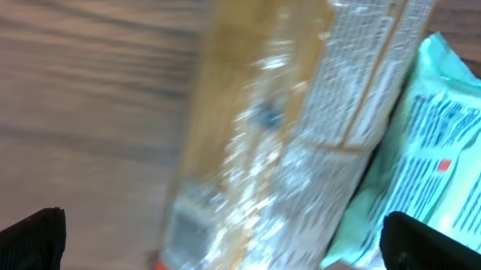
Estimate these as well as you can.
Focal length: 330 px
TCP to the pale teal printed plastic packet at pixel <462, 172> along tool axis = 4.2 centimetres
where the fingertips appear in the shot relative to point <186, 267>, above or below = Above
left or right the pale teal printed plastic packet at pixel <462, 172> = Right
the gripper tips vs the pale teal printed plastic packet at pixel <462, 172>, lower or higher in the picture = Lower
